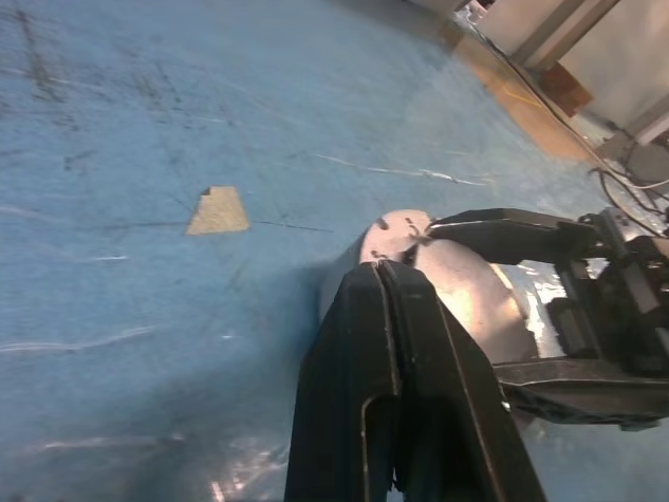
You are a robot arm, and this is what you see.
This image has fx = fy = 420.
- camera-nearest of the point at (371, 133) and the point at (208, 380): the point at (208, 380)
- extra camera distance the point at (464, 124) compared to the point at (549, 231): 28.9 centimeters
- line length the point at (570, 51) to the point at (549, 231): 89.0 centimeters
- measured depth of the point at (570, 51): 86.1 centimeters
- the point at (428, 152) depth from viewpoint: 35.4 centimeters
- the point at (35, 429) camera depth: 9.7 centimeters
